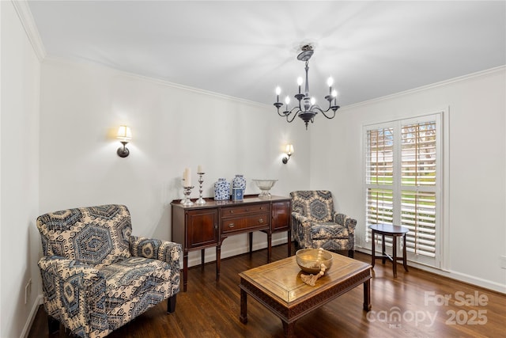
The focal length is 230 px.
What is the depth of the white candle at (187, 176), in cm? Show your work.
Endpoints: (186, 168), (187, 187)
Physical size ≈ 24.3 cm
Apparent size = √((187 − 186)² + (187 − 168)²) = 19 px
Distance = focal length × physical size ÷ apparent size = 230 × 24.3 ÷ 19 = 294.2 cm
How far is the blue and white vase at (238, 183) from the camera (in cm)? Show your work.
Endpoints: (242, 174), (242, 189)
Physical size ≈ 21.9 cm
Apparent size = 189 − 174 = 15 px
Distance = focal length × physical size ÷ apparent size = 230 × 21.9 ÷ 15 = 335.8 cm
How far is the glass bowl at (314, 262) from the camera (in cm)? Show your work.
Endpoints: (295, 260), (332, 260)
Physical size ≈ 32.5 cm
Apparent size = 332 − 295 = 37 px
Distance = focal length × physical size ÷ apparent size = 230 × 32.5 ÷ 37 = 202.0 cm
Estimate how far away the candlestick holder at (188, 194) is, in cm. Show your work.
Endpoints: (187, 186), (186, 205)
Physical size ≈ 24.4 cm
Apparent size = √((187 − 186)² + (205 − 186)²) = 19 px
Distance = focal length × physical size ÷ apparent size = 230 × 24.4 ÷ 19 = 295.4 cm
